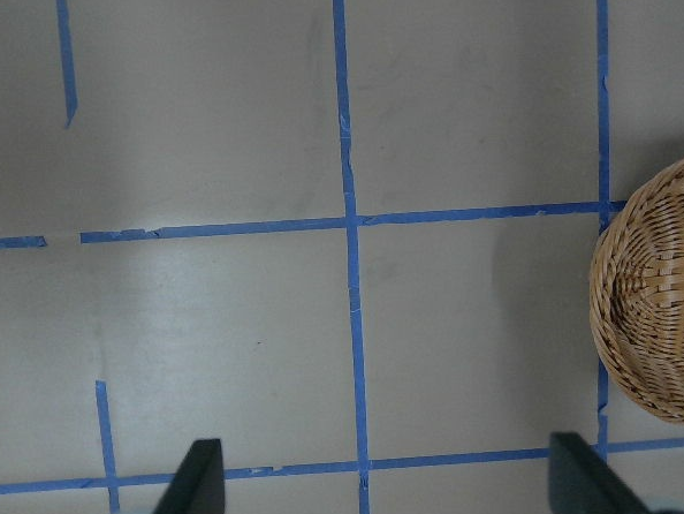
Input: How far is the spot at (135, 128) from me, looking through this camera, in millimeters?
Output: about 480 millimeters
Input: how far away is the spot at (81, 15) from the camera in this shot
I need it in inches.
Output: about 18.4 inches
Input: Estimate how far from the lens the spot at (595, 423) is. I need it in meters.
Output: about 0.524 meters
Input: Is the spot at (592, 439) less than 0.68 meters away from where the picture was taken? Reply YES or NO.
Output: YES
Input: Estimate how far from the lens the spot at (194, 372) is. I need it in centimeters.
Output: about 51.0 centimeters
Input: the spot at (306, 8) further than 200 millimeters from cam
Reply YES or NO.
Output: YES
